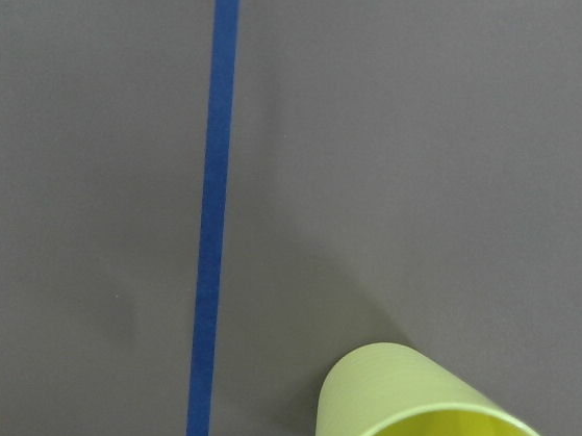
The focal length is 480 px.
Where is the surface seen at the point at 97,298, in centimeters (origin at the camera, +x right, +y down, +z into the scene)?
(-8.3, 3.5, 20.9)

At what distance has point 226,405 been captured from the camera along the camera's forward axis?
215 millimetres

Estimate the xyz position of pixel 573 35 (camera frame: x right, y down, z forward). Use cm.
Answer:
(12.2, -7.9, 20.8)

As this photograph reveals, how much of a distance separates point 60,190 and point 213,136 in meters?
0.069

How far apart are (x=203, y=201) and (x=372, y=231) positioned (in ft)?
0.243

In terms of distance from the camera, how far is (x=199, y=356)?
21.2 centimetres

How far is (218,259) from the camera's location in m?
0.210

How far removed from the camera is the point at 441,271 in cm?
21.4

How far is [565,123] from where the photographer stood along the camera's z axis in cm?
21.1

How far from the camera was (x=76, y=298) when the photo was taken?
20.9 centimetres

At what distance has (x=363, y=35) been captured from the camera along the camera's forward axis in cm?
20.5

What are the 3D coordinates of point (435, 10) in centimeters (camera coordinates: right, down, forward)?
(6.1, -8.8, 20.5)

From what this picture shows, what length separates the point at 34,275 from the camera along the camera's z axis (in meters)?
0.208

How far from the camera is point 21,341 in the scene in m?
0.209

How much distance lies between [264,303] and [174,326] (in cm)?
4.1

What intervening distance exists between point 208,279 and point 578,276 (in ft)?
0.540

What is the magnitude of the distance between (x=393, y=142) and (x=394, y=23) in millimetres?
50

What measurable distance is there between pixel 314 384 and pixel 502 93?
0.152 meters
